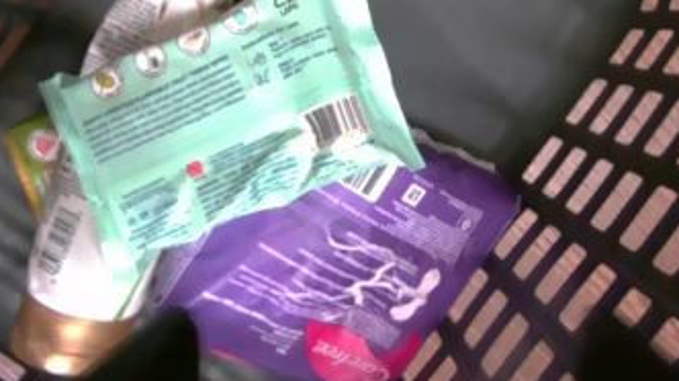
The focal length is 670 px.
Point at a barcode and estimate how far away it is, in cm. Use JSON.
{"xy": [336, 117], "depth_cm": 23.7}
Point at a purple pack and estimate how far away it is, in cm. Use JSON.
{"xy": [318, 285], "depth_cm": 27.6}
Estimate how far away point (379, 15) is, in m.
0.34
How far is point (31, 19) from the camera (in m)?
0.30
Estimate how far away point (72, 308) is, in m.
0.27
